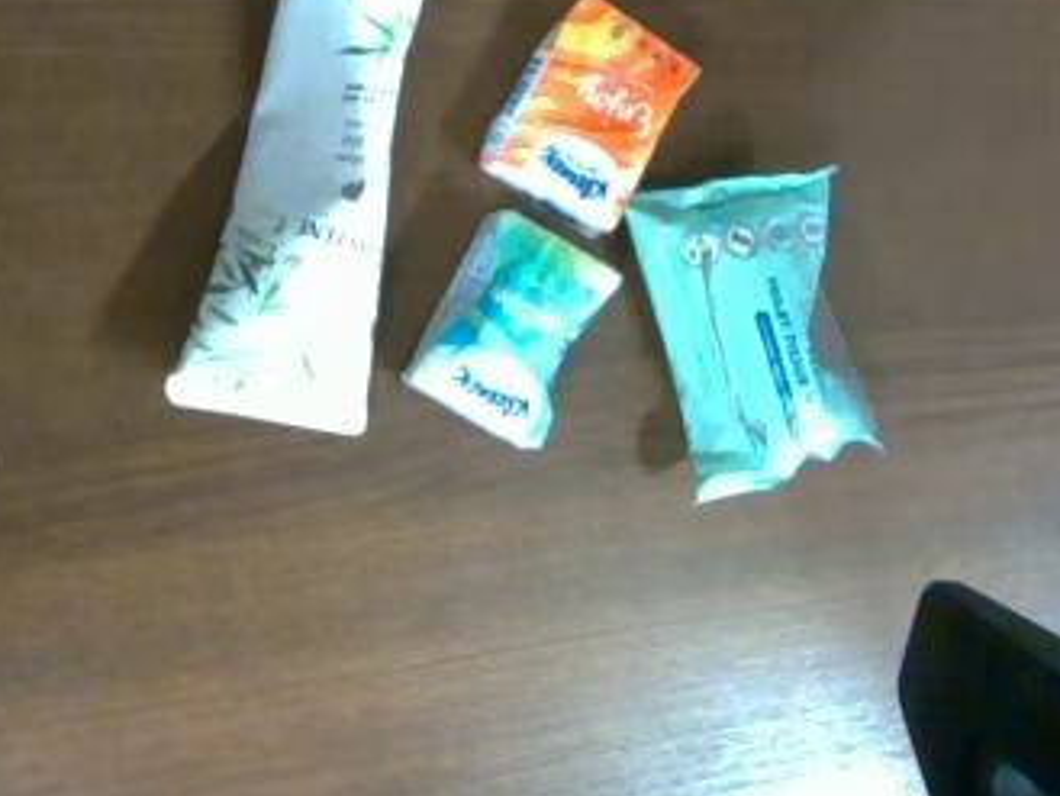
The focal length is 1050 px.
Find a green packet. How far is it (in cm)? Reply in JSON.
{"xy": [732, 233], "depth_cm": 38.5}
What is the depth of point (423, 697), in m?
0.387
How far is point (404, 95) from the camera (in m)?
0.397
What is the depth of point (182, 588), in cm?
37.0
